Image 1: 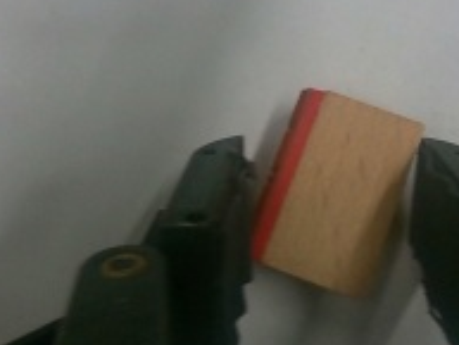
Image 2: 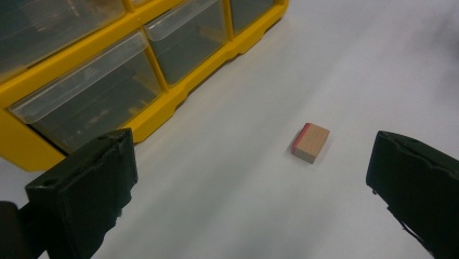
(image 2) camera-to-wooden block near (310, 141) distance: 22.8 centimetres
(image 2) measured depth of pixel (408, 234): 18.5 centimetres
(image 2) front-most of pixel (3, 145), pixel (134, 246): Pixel (3, 145)
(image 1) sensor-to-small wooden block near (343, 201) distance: 9.5 centimetres
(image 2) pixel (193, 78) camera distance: 29.0 centimetres
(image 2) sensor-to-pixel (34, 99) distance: 16.7 centimetres
